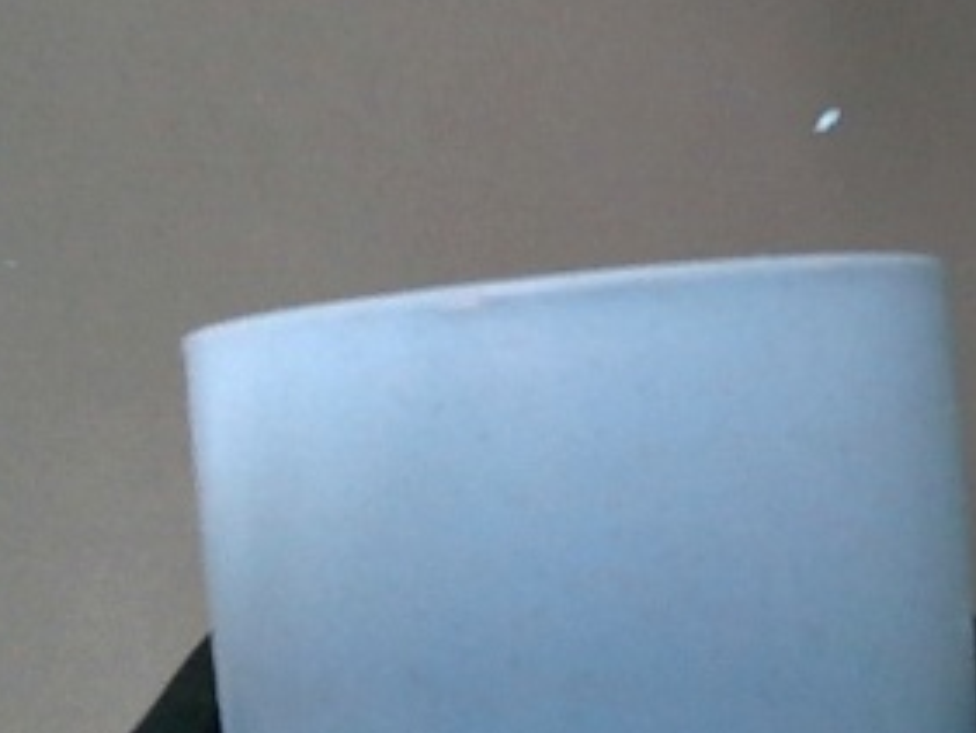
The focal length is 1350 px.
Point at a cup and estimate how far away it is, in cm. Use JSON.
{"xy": [588, 564], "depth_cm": 10.0}
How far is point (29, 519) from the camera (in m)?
0.39
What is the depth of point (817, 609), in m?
0.10
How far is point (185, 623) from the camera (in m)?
0.39
